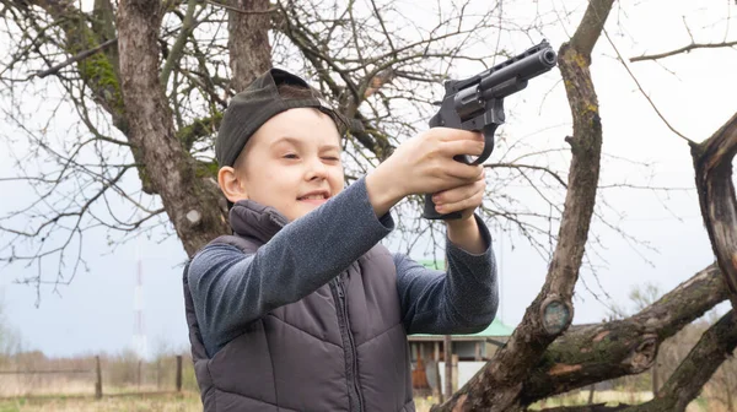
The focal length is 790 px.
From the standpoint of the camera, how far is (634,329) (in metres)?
5.35

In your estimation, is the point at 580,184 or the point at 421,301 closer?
the point at 421,301

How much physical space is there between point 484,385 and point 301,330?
12.2ft

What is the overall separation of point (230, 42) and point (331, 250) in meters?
5.13

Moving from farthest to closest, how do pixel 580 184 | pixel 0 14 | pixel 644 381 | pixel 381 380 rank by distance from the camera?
pixel 644 381
pixel 0 14
pixel 580 184
pixel 381 380

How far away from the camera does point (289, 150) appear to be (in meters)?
2.11

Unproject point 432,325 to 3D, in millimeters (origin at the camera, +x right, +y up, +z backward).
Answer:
(180, -334, -2193)

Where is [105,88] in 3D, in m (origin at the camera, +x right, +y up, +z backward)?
(-2.76, 1.23, -8.26)

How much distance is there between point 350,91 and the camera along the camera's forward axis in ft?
24.2

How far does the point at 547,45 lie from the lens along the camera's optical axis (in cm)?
156

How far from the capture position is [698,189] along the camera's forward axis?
15.8ft

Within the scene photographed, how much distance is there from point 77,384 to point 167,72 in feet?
55.2

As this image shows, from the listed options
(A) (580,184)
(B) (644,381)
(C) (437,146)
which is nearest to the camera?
(C) (437,146)

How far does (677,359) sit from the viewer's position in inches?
551

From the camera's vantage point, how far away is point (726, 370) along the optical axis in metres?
9.51

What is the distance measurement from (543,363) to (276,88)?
3820 millimetres

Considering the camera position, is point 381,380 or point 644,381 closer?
point 381,380

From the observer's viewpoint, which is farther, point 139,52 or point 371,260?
point 139,52

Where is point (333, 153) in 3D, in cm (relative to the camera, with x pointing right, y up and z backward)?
(-10, 14, -214)

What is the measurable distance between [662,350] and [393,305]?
12.8 metres

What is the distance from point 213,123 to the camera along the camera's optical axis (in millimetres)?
7164

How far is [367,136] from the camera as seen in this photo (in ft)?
27.0

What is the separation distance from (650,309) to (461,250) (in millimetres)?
4052
